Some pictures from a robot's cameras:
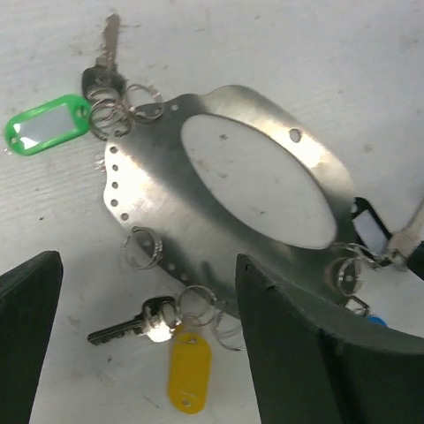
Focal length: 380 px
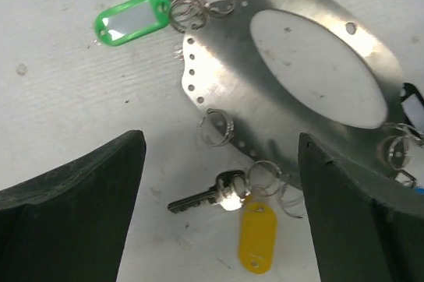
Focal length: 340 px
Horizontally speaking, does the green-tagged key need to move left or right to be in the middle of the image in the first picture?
right
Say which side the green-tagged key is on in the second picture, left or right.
left
